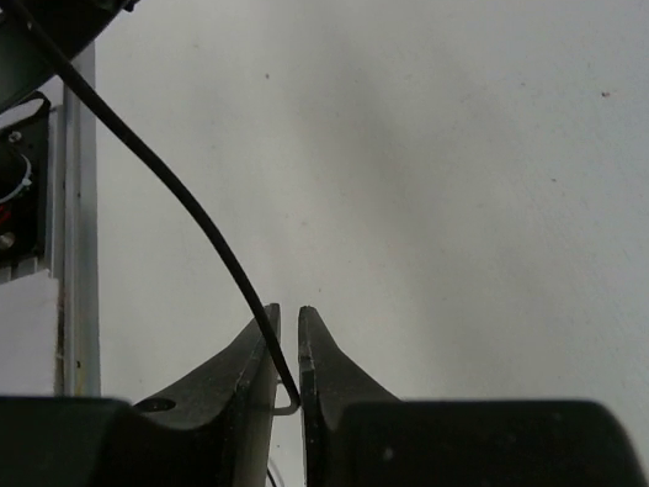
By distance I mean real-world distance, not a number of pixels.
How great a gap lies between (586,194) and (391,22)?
0.284 meters

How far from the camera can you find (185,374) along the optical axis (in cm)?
37.6

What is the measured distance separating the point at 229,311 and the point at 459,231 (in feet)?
0.665

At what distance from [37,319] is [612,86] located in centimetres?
56.7

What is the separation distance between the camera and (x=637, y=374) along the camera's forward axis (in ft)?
1.058

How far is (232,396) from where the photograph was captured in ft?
0.270

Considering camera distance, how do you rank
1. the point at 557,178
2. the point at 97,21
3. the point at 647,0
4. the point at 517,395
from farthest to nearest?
the point at 647,0, the point at 557,178, the point at 517,395, the point at 97,21

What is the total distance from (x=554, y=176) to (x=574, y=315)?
0.399 ft

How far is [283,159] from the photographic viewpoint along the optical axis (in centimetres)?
47.3

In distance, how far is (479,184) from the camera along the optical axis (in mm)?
417

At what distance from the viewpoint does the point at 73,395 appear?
15.67 inches

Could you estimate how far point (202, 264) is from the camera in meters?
0.433

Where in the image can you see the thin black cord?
(163, 171)

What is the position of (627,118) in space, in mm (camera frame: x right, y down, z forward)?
(258, -106, 420)

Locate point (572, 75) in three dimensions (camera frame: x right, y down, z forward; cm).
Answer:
(22.8, -15.4, 45.4)

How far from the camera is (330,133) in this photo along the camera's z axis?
0.478m

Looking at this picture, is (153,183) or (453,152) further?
(153,183)

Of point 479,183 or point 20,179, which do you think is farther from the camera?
point 20,179
